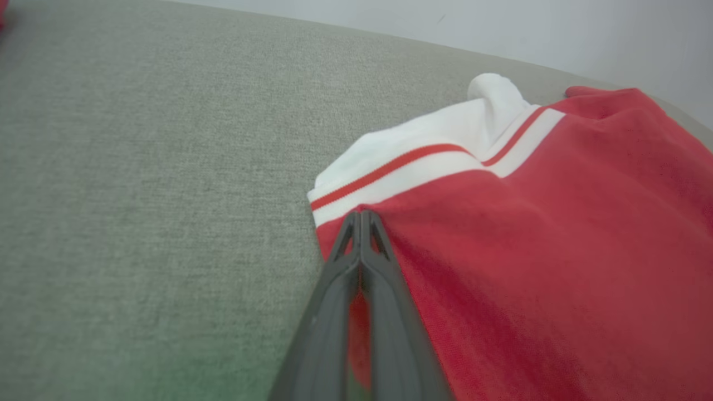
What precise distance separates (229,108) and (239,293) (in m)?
0.110

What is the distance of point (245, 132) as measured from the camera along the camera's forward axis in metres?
0.144

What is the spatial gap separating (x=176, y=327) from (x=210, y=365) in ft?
0.057

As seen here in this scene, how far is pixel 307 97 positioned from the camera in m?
0.176

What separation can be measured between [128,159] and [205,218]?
2.00 inches

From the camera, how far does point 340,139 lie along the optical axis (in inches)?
6.09

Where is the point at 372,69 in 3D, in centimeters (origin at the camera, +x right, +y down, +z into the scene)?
(1.3, -12.0, 22.2)

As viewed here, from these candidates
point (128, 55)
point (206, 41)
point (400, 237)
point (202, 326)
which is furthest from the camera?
point (206, 41)

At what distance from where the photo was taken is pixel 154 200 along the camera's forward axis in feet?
0.363

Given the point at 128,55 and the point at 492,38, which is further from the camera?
the point at 492,38

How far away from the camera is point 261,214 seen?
0.384 ft

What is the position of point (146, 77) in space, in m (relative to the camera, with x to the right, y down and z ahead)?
(-0.129, -0.084, 0.158)

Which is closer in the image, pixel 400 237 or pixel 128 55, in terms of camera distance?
pixel 400 237

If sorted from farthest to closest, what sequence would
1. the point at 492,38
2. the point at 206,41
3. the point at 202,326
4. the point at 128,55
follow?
the point at 492,38
the point at 206,41
the point at 128,55
the point at 202,326

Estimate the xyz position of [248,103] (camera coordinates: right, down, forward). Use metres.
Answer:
(-0.065, -0.066, 0.159)

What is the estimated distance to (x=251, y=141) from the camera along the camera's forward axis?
0.141 meters

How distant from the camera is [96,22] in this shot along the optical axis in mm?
201

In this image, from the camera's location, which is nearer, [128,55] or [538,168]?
[538,168]

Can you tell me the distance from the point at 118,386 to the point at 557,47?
0.779m

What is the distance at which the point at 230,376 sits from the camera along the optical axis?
8.4 centimetres

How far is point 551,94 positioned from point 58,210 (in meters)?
0.370

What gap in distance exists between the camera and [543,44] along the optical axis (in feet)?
1.728

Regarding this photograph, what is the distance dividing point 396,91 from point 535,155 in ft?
0.361
